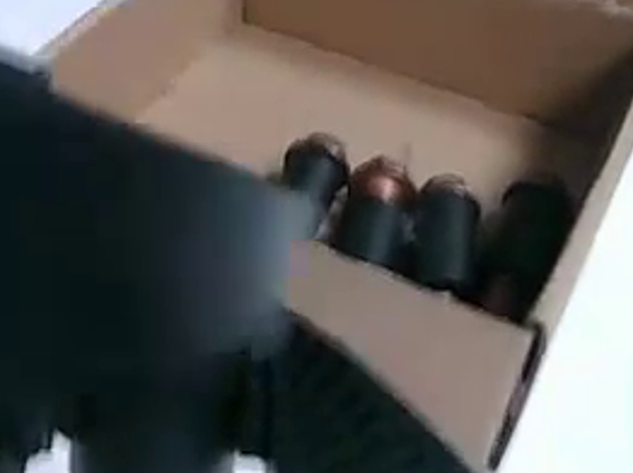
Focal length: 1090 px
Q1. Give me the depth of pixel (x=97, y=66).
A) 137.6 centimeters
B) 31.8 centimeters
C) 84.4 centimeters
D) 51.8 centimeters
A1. B)

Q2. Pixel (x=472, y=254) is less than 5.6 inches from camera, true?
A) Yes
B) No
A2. B)

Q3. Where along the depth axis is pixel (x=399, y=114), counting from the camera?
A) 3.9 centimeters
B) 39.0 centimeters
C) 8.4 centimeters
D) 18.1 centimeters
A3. B)

